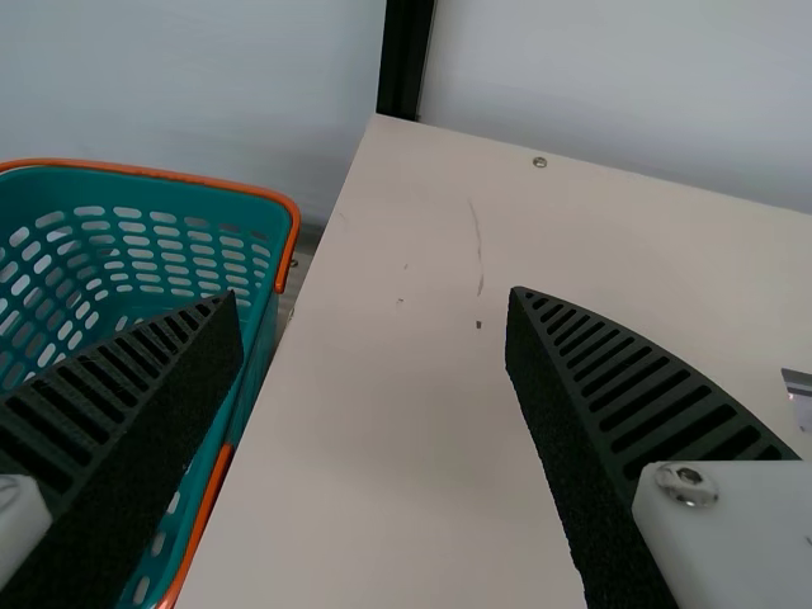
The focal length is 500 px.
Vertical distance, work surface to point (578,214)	0.0 in.
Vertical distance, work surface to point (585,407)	8.4 in.
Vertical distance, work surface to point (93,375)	7.8 in.
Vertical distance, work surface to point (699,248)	0.0 in.
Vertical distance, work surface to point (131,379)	7.8 in.
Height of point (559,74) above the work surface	2.2 in.
